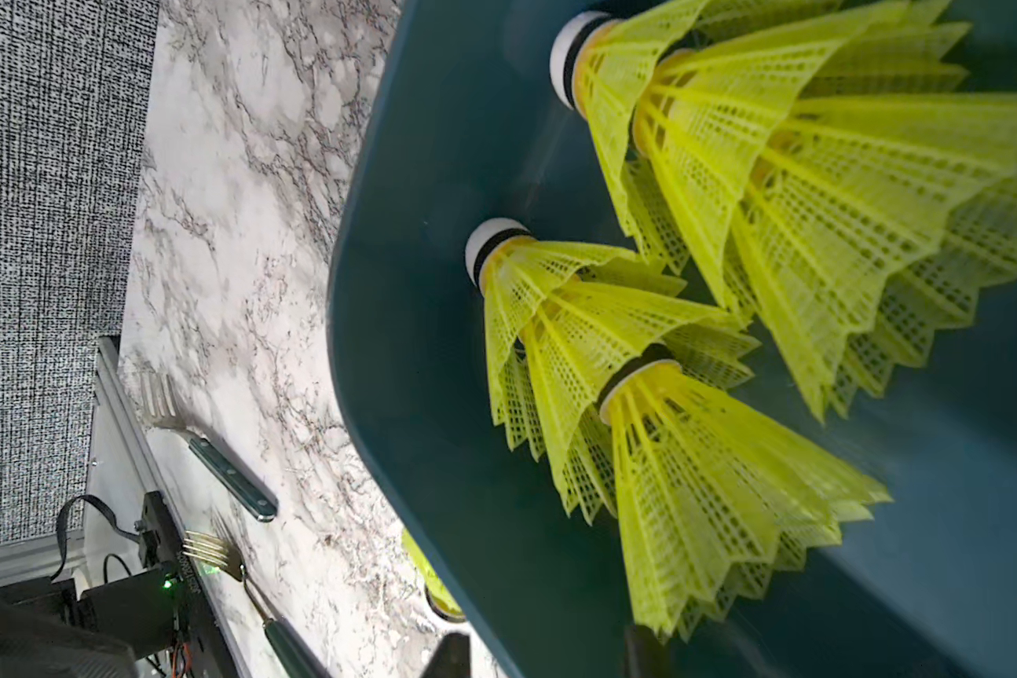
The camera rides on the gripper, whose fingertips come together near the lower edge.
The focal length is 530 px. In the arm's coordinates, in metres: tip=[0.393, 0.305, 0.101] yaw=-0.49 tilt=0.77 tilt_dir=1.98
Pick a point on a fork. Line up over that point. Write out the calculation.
Fork: at (212, 548)
Spot straight below the gripper: (710, 540)
Gap right in the picture ~ -0.382 m
Gap up in the picture ~ -0.086 m
Picture right, in the arm's axes = (cos(yaw), sin(yaw)) = (cos(-0.49), sin(-0.49)) = (0.882, -0.471)
Picture up, in the arm's axes = (-sin(yaw), cos(yaw)) = (0.471, 0.882)
Move = gap right * picture right + gap up * picture up = -0.382 * (0.882, -0.471) + (-0.086) * (0.471, 0.882) = (-0.377, 0.104) m
Target = tip + move = (0.393, 0.305) + (-0.377, 0.104) = (0.016, 0.409) m
Distance to move = sqrt((-0.377)**2 + 0.104**2) = 0.391 m
Lined up to begin with (within 0.02 m)? 0.391 >= 0.02, so no
